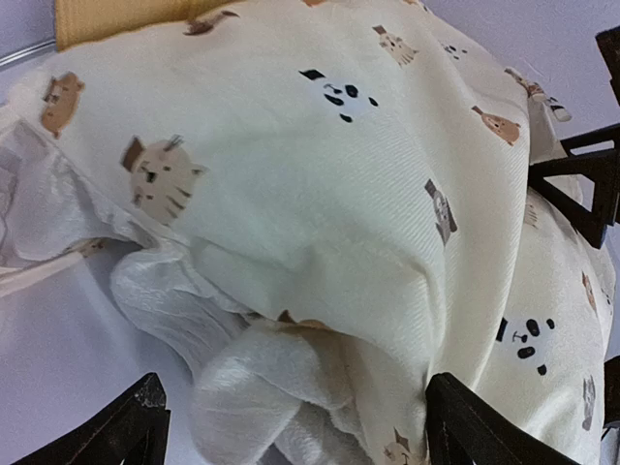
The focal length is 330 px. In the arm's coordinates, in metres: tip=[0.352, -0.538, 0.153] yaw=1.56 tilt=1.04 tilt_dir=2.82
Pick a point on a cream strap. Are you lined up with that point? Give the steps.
Cream strap: pixel (15, 280)
Spot straight below the gripper: (209, 394)
Gap right in the image ≈ -0.153 m
Gap up in the image ≈ 0.052 m
Image right, in the arm's axes = (cos(yaw), sin(yaw)) = (cos(1.56), sin(1.56)) = (0.011, 1.000)
Image up, in the arm's axes = (-sin(yaw), cos(yaw)) = (-1.000, 0.011)
Move = gap right × image right + gap up × image up = -0.153 × (0.011, 1.000) + 0.052 × (-1.000, 0.011) = (-0.054, -0.152) m
Target = tip + move = (0.352, -0.538) + (-0.054, -0.152) = (0.298, -0.690) m
Distance to move = √((-0.054)² + (-0.152)²) = 0.161 m
Lined up (within 0.02 m)? 0.161 ≥ 0.02, so no
